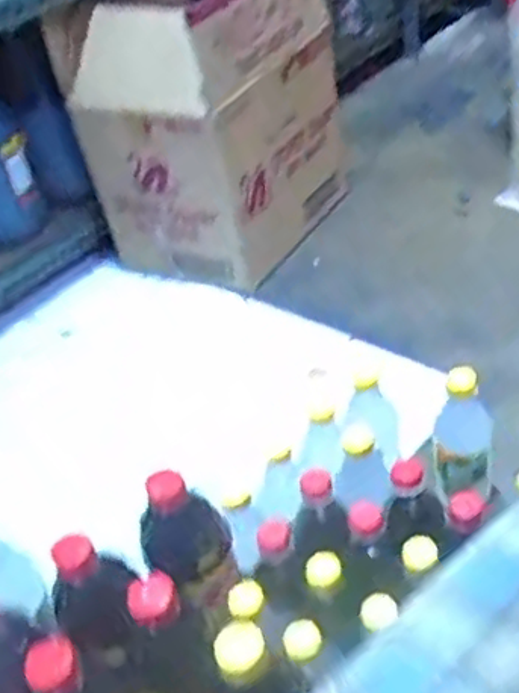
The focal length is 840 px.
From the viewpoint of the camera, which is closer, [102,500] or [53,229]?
[102,500]

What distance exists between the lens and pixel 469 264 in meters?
1.292

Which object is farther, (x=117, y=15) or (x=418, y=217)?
(x=418, y=217)

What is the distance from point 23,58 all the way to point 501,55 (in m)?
1.033

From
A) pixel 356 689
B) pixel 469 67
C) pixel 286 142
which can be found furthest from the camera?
pixel 469 67

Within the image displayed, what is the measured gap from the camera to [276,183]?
4.337 ft

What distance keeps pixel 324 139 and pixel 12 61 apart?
1.587ft

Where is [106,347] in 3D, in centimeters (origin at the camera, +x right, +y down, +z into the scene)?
(-23.4, 0.5, 133.1)

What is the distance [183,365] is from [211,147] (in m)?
0.315

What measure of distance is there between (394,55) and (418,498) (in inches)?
55.65

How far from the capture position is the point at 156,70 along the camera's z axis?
1315 mm

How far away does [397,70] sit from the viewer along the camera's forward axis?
75.02 inches

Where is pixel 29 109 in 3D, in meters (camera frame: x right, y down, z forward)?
(-0.334, -0.342, 1.315)

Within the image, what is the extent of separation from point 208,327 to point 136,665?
0.742m

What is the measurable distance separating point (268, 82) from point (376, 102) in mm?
633

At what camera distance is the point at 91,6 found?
48.08 inches

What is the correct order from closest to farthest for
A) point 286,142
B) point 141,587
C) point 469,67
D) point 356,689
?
point 356,689
point 141,587
point 286,142
point 469,67

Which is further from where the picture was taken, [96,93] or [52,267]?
[52,267]

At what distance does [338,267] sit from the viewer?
1.353 metres

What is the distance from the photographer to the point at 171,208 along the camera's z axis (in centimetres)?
130.0

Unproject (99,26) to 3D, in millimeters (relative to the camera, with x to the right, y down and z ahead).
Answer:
(-211, -423, 1206)

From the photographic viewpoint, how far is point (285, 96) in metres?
1.289

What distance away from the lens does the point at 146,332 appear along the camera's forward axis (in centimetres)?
134.0
